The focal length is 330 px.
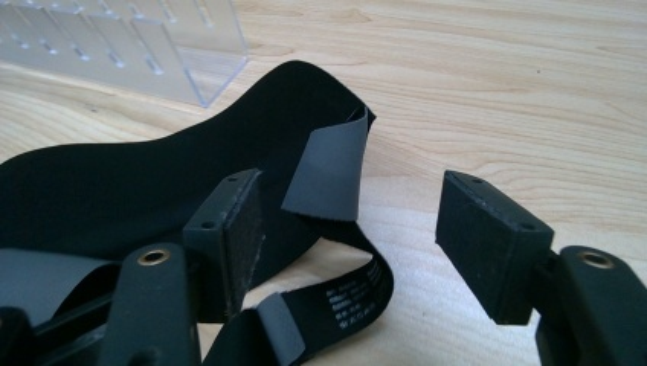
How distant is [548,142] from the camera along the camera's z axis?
0.623 feet

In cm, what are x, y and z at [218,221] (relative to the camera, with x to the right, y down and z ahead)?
(-2.2, 0.8, 7.1)

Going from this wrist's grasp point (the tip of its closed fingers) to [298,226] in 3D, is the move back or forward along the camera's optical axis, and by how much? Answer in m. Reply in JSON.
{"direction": "forward", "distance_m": 0.062}

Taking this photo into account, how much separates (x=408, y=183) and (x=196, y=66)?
19.8 cm

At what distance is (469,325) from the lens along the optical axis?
13.9 centimetres

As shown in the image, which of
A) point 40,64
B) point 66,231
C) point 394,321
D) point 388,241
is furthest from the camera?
point 40,64

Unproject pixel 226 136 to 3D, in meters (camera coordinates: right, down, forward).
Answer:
(-0.061, -0.031, 0.215)

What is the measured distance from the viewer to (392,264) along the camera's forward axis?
158 mm

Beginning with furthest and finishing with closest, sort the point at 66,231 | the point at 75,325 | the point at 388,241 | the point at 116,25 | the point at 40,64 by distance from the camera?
1. the point at 40,64
2. the point at 116,25
3. the point at 66,231
4. the point at 388,241
5. the point at 75,325

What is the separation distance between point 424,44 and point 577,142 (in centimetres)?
12.9

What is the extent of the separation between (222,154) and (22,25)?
0.20 metres

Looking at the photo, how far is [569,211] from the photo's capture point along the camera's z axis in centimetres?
16.3

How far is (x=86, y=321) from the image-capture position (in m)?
0.06

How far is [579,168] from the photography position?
17.7 cm

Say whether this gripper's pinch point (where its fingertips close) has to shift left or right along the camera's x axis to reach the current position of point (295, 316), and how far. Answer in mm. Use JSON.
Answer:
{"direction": "left", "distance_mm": 19}

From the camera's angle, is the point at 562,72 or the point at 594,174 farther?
the point at 562,72

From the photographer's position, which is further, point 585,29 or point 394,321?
point 585,29

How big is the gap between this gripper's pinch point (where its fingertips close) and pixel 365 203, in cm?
7.2

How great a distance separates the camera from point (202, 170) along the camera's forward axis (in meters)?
0.20

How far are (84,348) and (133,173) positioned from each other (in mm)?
168

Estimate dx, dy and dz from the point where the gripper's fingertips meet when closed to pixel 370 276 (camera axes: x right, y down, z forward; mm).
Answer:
(14, 40, 41)

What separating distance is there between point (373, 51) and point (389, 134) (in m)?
0.09

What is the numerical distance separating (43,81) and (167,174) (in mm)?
197

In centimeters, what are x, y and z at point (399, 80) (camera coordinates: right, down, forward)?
(5.7, -7.5, 23.8)

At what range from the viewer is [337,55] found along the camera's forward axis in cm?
26.4

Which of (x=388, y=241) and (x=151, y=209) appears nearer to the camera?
(x=388, y=241)

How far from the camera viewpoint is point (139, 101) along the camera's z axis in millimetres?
258
